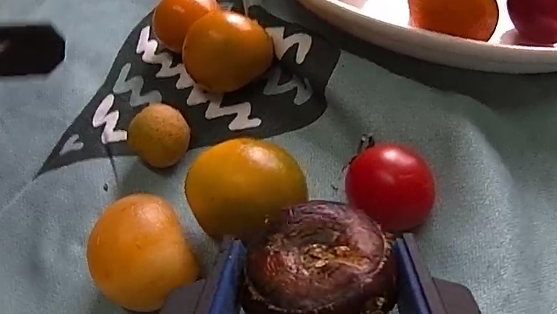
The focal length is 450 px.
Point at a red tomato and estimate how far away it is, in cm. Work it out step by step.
Pixel: (390, 187)
Edges: (355, 156), (429, 214)
Span in pixels = sqrt((429 - 355)^2 + (214 - 156)^2) = 94 px
Physical span: about 3.2 cm
Depth = focal length * physical span / span in pixels = 450 * 3.2 / 94 = 15.3 cm
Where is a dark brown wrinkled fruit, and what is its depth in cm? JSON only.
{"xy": [321, 286], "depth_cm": 10.0}
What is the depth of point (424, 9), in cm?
18.1
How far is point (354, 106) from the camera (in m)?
0.182
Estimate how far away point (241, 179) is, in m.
0.135
